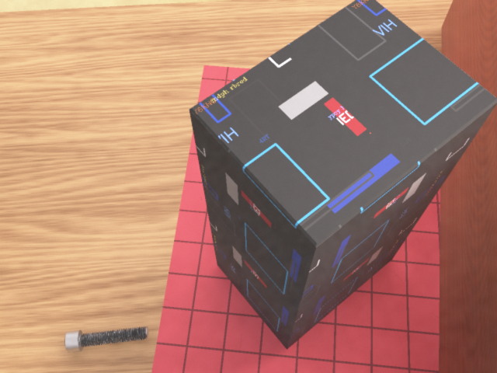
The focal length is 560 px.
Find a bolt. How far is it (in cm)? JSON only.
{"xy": [103, 338], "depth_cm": 32.3}
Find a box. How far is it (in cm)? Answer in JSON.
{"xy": [329, 160], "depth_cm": 18.7}
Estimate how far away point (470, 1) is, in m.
0.364
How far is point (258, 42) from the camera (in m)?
0.433
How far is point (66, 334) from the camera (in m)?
0.322
